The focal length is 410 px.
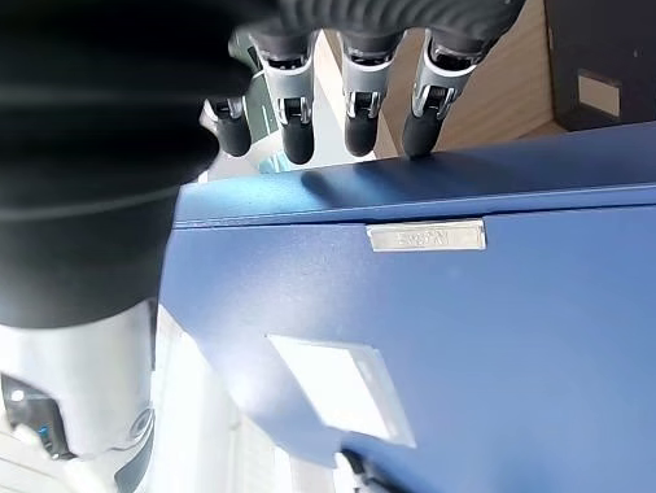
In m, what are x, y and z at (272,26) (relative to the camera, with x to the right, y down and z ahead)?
(-0.011, -0.044, 0.082)

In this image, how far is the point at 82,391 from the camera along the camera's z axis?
79 mm

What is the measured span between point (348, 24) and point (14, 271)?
0.074 meters

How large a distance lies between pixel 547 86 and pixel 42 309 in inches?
31.27

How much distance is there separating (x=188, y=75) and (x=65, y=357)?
2.16 inches

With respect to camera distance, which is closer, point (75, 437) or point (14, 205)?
point (14, 205)

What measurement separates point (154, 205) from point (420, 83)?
100 millimetres

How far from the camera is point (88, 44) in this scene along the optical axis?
46 mm

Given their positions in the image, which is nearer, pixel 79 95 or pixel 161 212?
pixel 79 95

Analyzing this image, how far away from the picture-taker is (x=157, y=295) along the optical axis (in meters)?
0.080

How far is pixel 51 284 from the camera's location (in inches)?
2.41

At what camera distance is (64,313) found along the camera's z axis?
65 mm

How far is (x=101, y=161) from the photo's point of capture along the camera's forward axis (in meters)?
0.053

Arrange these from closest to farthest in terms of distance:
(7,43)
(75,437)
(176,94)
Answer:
(7,43) < (176,94) < (75,437)

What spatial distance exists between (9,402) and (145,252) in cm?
4.5

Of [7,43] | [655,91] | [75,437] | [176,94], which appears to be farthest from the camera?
[655,91]

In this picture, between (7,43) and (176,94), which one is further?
(176,94)

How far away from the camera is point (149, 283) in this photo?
0.249ft

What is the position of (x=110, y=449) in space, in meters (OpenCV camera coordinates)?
(-0.058, 0.055, 0.105)

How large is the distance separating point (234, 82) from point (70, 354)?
0.196 ft

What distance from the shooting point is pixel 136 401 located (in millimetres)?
105

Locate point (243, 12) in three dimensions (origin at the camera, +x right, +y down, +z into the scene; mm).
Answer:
(-14, -38, 66)

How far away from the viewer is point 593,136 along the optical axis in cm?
12.0
